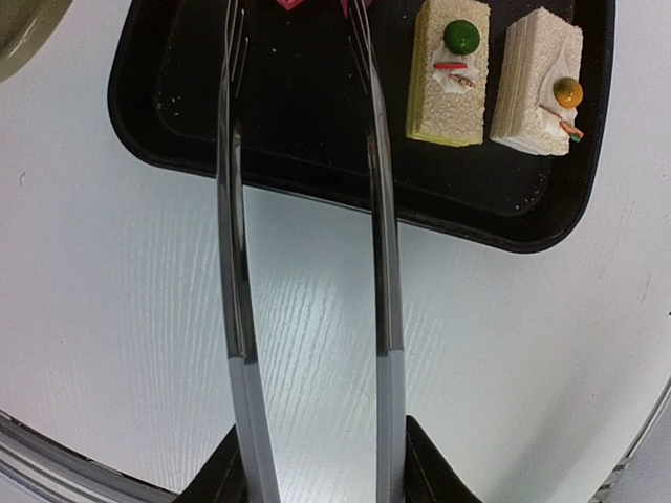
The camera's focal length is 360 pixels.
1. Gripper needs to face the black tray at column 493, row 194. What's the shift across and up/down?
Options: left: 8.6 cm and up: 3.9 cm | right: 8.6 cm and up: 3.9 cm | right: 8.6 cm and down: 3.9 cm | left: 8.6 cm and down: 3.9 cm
right: 8.6 cm and up: 3.9 cm
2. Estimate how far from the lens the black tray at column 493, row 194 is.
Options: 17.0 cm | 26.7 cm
17.0 cm
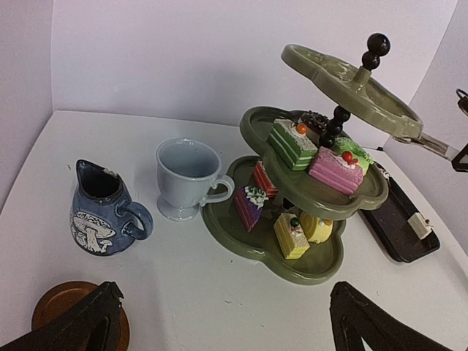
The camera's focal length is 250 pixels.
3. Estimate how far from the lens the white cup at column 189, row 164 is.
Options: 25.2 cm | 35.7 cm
35.7 cm
